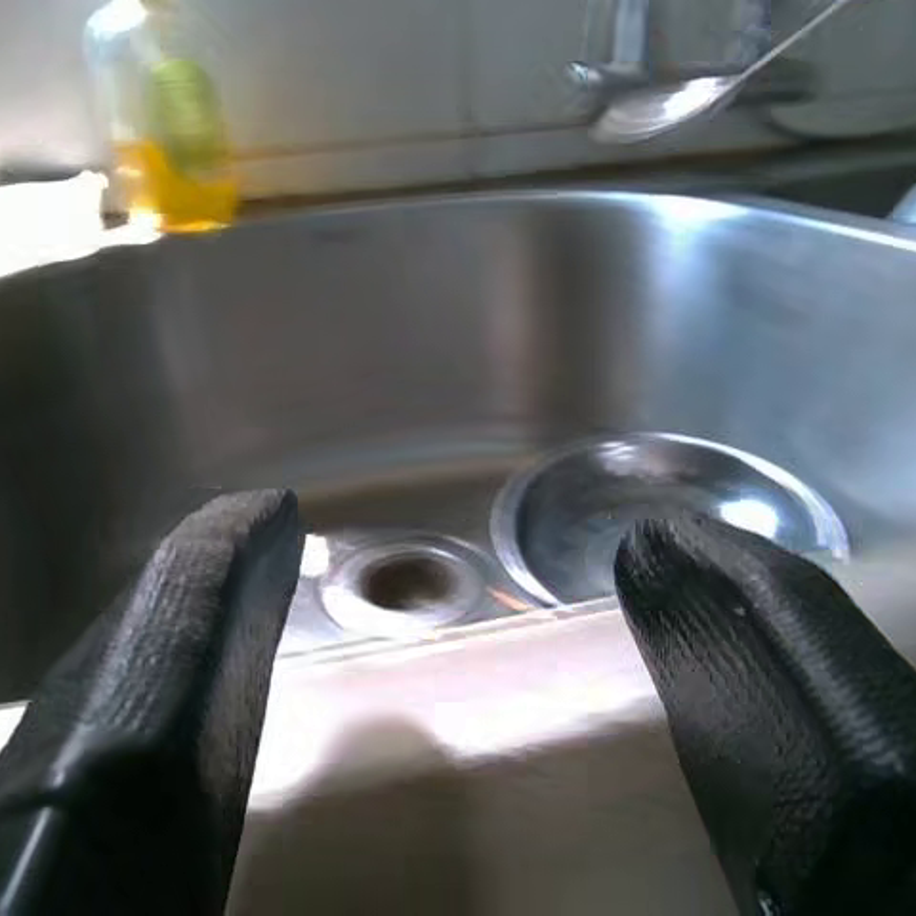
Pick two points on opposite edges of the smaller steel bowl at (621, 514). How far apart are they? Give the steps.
Real span ≈ 17.1 cm
Endpoints: (493, 536), (806, 484)
Span in pixels = sqrt((806 - 493)^2 + (536 - 484)^2) = 317 px
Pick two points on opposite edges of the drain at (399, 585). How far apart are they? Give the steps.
Real span ≈ 10.4 cm
Endpoints: (320, 593), (486, 578)
Span in pixels = sqrt((486 - 320)^2 + (593 - 578)^2) = 167 px
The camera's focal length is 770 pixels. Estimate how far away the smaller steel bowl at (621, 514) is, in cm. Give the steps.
Distance from the camera = focal length * real span / span in pixels = 770 * 17.1 / 317 = 41.5 cm
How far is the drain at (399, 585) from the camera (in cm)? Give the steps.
Distance from the camera = focal length * real span / span in pixels = 770 * 10.4 / 167 = 48.0 cm
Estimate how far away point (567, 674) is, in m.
0.107
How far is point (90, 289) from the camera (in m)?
0.459
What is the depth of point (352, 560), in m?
0.512
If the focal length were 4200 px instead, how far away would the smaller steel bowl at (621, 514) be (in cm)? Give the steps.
Distance from the camera = focal length * real span / span in pixels = 4200 * 17.1 / 317 = 226.6 cm
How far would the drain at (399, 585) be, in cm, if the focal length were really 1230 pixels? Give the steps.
Distance from the camera = focal length * real span / span in pixels = 1230 * 10.4 / 167 = 76.6 cm
